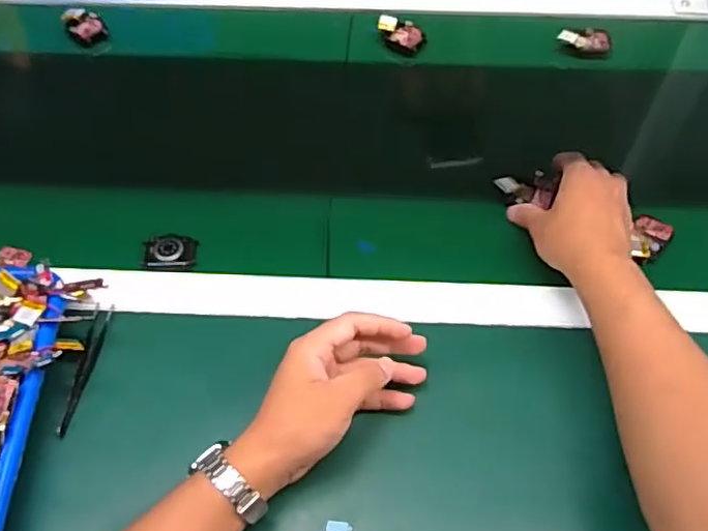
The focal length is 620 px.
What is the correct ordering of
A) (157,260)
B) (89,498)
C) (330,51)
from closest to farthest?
1. (89,498)
2. (157,260)
3. (330,51)

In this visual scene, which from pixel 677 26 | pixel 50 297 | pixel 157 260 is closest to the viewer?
pixel 50 297

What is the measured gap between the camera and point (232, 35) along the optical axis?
2.579 feet

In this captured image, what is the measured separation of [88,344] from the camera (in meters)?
0.497

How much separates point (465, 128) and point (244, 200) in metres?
0.492

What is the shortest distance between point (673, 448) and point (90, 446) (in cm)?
39.3

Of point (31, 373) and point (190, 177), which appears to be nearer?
point (31, 373)

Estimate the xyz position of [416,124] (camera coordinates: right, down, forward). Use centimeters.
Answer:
(11.4, -25.0, 118.7)

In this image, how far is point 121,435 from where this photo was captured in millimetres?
449

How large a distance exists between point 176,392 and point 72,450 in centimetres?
8.6

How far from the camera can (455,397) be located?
1.498 ft

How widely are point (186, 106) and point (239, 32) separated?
0.106 meters

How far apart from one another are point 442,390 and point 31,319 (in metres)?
0.315

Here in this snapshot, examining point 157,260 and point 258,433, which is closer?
point 258,433

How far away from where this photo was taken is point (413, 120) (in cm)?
118.6

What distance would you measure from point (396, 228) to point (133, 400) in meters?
0.271

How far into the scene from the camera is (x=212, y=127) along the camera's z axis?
814 mm

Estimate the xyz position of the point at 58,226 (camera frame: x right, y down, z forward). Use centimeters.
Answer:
(-31.0, -3.7, 66.9)

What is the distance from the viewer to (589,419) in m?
0.428

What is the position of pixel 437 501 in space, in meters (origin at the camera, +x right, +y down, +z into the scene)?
(0.058, 0.167, 0.421)

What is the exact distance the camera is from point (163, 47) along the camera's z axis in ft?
2.533

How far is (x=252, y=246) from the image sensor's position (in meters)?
0.833
